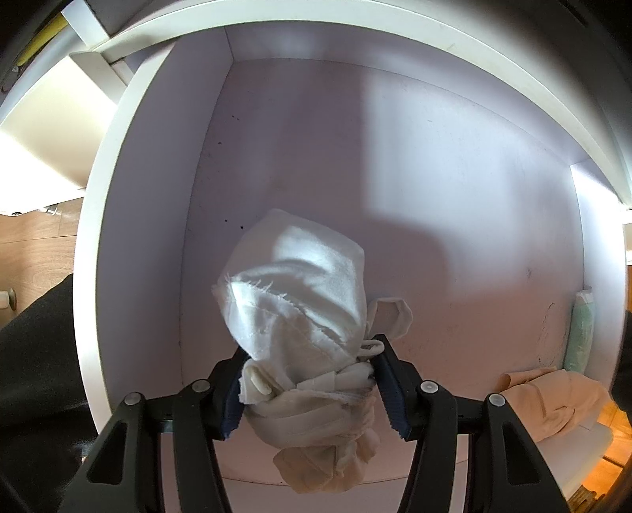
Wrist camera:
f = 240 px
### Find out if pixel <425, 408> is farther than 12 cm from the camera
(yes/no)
no

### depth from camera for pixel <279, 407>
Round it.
about 8 cm

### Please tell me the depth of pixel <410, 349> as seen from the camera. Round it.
about 14 cm

